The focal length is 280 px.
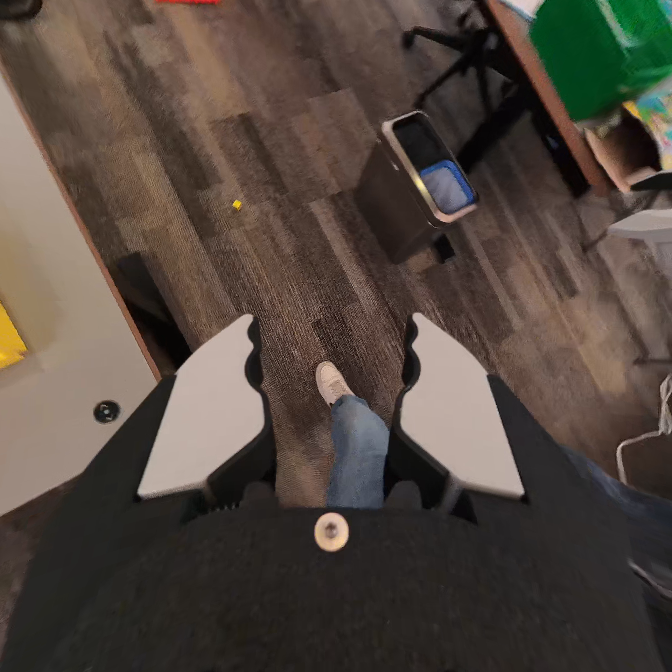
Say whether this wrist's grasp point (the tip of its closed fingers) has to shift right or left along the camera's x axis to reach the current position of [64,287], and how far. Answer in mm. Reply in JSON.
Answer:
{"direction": "left", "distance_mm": 412}

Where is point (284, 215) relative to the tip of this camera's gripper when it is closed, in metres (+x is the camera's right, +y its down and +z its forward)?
(-0.228, -0.525, 1.110)

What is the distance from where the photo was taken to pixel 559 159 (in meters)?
1.671

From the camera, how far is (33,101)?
1.090 m

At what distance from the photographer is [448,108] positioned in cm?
156.3

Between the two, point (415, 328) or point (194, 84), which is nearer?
point (415, 328)

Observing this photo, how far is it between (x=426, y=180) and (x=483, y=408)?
1.135m

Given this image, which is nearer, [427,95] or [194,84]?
[194,84]

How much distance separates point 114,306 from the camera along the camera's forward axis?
1.444ft

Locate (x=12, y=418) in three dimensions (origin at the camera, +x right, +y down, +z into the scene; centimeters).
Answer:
(-44.8, 11.4, 39.0)

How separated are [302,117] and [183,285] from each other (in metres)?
0.982

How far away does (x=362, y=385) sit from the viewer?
3.997 ft

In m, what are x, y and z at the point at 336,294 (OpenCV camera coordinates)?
(0.001, -0.183, 1.254)

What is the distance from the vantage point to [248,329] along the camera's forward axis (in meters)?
0.111

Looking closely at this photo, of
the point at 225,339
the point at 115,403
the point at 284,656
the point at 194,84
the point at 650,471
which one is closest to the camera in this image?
the point at 284,656

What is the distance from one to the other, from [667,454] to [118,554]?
8.064 ft

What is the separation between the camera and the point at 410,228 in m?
1.108

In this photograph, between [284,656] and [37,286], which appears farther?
[37,286]

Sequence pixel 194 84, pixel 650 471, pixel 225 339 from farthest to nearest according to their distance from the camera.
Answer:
pixel 650 471, pixel 194 84, pixel 225 339

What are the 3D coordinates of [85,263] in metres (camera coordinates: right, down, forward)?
(-0.392, -0.114, 0.441)

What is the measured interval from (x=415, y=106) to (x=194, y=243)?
1350 millimetres

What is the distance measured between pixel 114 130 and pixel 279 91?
0.737 metres

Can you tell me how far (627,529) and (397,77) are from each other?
6.605ft

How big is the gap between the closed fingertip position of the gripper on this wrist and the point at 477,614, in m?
0.116

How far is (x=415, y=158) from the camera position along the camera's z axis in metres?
1.056

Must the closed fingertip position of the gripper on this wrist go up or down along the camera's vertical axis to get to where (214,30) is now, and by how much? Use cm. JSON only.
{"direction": "up", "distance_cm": 140.9}

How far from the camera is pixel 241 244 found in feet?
3.910
